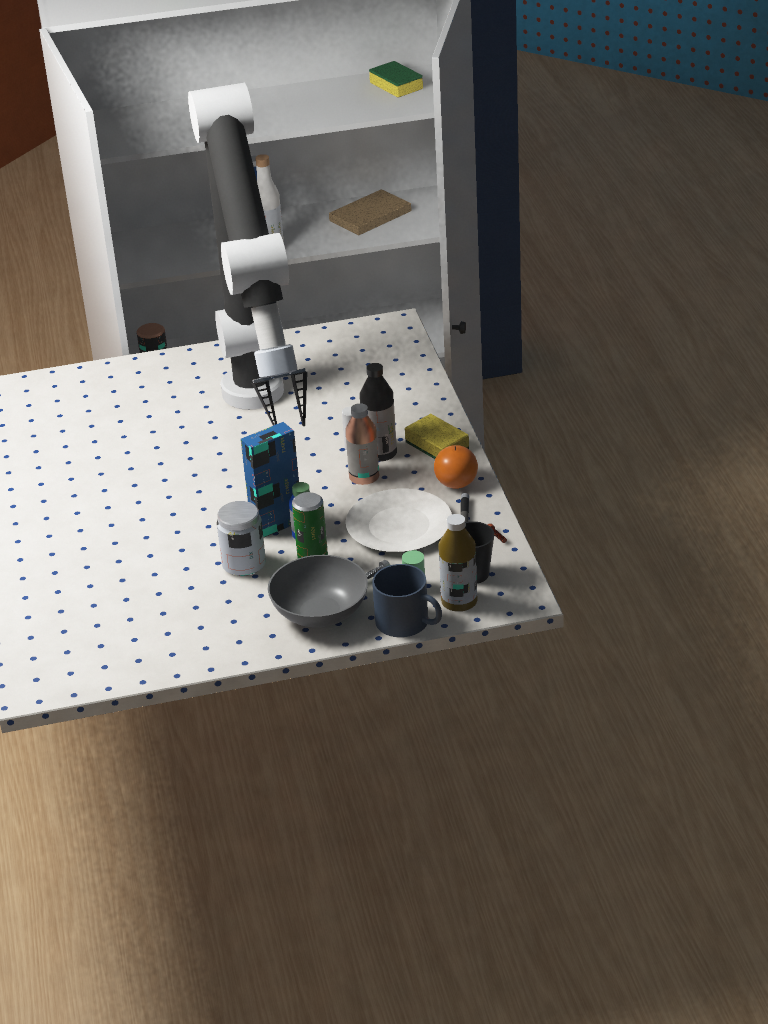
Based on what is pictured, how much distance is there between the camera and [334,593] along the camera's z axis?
134.88 inches

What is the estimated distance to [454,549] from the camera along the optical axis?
330.8 cm

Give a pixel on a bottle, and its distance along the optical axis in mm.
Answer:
(457, 566), 3322 mm

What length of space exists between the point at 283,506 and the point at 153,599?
0.959 feet

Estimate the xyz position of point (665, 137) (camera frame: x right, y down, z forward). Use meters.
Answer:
(0.889, -1.183, 6.386)

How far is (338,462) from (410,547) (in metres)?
0.319

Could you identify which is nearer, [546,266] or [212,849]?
[212,849]

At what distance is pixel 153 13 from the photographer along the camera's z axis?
13.716 feet

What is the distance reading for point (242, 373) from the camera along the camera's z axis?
153.36 inches

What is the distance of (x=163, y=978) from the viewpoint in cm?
370.0

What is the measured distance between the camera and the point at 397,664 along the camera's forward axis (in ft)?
14.373

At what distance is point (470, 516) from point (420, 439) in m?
0.229

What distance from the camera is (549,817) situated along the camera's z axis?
398.0cm

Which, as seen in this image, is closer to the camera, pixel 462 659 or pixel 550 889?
pixel 550 889

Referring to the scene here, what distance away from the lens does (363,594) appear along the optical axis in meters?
3.339

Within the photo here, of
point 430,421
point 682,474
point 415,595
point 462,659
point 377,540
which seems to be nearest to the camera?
point 415,595

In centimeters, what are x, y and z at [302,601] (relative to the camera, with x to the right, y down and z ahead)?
(-13.8, 15.1, 341.5)

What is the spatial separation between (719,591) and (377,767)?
929 millimetres

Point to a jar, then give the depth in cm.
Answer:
[241, 538], 343.5 cm
